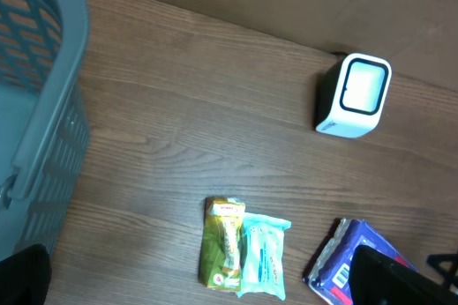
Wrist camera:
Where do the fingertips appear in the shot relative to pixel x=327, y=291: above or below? above
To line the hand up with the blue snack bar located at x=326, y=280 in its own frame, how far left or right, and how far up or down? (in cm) right 19.7 cm, down 27.7 cm
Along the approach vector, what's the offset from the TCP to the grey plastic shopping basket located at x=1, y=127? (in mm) 330 mm
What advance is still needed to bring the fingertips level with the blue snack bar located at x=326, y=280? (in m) 0.231 m
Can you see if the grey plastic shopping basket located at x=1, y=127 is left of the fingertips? yes
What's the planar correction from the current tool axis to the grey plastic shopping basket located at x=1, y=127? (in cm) left 28.9 cm, down 7.2 cm
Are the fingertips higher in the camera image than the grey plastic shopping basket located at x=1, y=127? no
